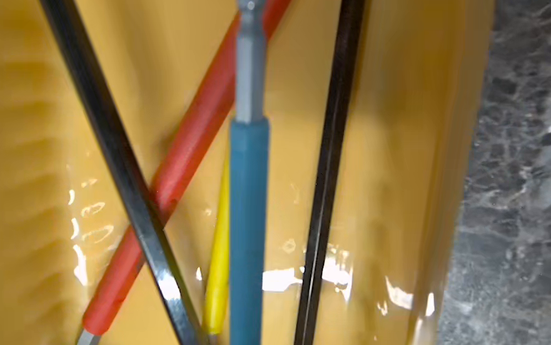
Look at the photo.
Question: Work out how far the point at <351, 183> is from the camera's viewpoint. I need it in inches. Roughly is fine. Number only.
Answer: 7

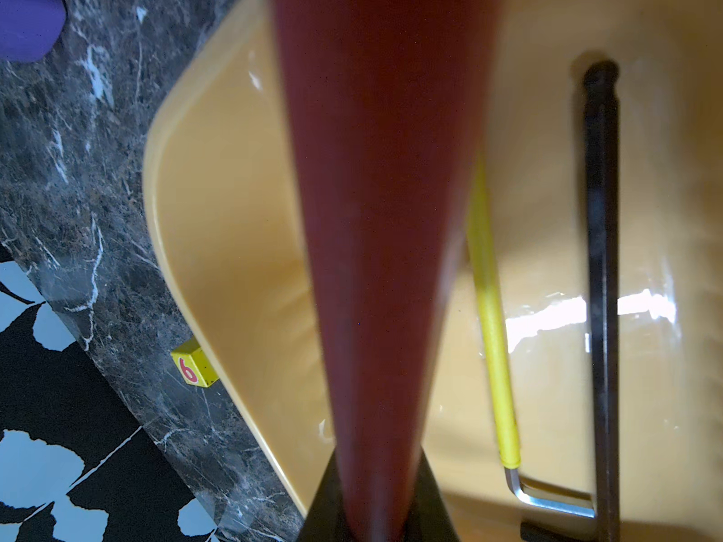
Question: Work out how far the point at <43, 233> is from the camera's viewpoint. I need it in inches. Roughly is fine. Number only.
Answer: 15

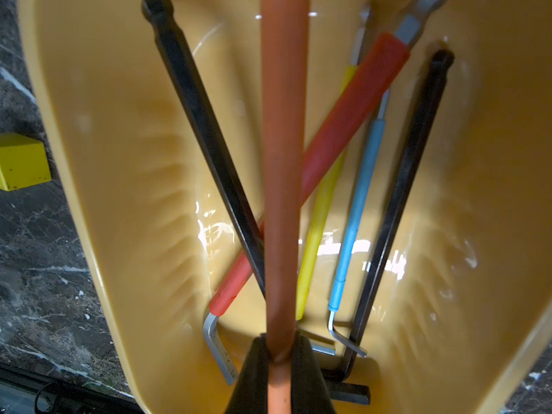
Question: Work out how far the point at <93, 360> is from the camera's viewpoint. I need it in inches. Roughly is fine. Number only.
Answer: 11

